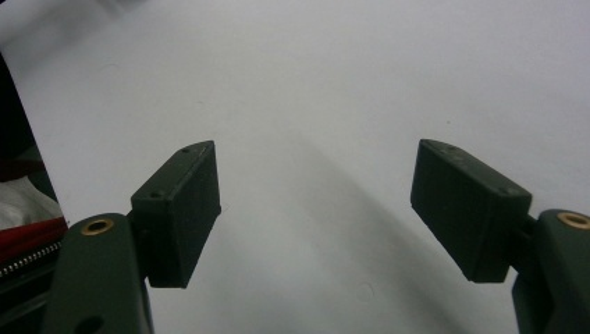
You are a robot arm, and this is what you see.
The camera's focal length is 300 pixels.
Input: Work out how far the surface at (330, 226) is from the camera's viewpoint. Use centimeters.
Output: It's about 13.8 centimeters away.
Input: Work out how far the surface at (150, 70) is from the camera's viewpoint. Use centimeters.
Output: It's about 24.0 centimeters away.
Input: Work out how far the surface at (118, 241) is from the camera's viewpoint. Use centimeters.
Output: It's about 6.5 centimeters away.
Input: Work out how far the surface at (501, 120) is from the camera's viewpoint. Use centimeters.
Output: It's about 14.0 centimeters away.
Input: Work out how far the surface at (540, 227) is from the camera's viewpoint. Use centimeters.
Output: It's about 6.5 centimeters away.
